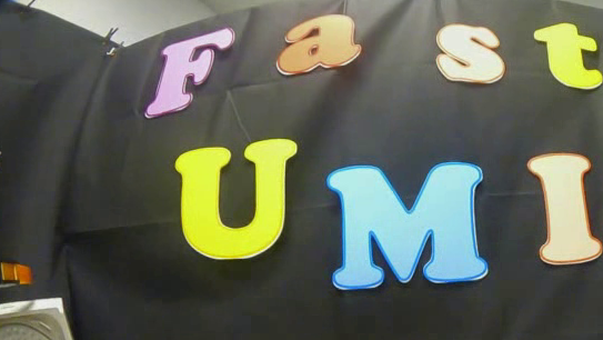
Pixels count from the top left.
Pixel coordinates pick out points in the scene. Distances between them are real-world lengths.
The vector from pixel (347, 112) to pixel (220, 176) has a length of 36.4 centimetres.
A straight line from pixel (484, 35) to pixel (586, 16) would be 46.0 centimetres long.
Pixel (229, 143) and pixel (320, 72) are 31.9 centimetres apart.
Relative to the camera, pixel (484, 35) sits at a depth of 94.9 centimetres.
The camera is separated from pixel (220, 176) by 92.1 centimetres.
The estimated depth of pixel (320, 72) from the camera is 97.7 centimetres.
